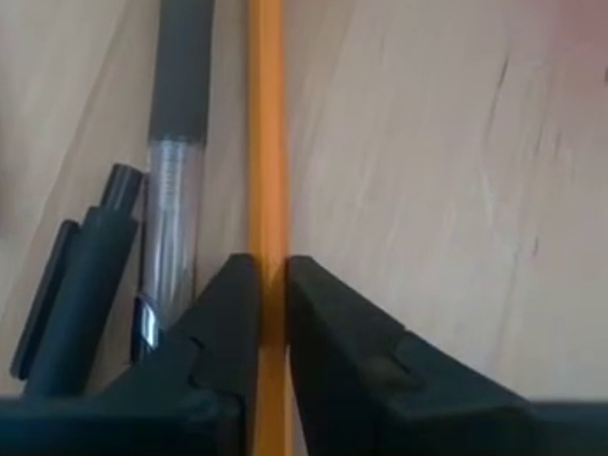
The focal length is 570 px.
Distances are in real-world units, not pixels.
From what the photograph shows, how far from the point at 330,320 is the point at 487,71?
7.1cm

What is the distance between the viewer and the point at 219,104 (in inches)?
4.20

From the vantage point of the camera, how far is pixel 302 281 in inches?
3.80

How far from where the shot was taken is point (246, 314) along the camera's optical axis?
8.3 centimetres

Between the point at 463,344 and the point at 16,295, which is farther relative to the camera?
the point at 463,344

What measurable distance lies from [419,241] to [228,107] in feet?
0.146

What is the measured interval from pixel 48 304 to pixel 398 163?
7.1 cm

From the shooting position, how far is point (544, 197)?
0.122m

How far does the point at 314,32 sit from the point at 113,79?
0.042 meters

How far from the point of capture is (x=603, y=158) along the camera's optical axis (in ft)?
0.417

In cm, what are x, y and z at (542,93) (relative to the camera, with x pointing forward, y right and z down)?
(12.6, 4.9, -2.8)

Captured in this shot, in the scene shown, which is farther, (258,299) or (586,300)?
(586,300)

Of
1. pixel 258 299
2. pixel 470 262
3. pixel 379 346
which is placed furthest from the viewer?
pixel 470 262

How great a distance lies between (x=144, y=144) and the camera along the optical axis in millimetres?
102

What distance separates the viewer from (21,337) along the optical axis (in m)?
0.090

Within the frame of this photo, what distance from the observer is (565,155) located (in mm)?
125

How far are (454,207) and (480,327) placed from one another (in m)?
0.023

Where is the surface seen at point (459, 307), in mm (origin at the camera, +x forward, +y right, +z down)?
(113, 29, 15)

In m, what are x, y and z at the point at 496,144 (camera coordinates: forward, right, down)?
(0.121, 0.038, -0.017)

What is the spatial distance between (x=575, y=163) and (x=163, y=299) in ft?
0.288

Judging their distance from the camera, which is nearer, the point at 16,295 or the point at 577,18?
the point at 16,295

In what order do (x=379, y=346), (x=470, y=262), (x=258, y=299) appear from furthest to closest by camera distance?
(x=470, y=262), (x=258, y=299), (x=379, y=346)

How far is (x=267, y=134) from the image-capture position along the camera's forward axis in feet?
0.349
